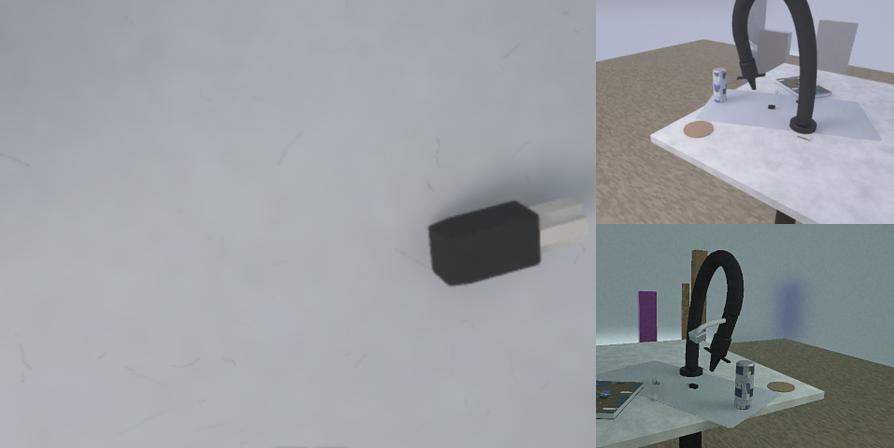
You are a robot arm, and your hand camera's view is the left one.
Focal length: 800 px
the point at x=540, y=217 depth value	22.5 centimeters
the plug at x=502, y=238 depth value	22.0 centimeters
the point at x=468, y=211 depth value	22.9 centimeters
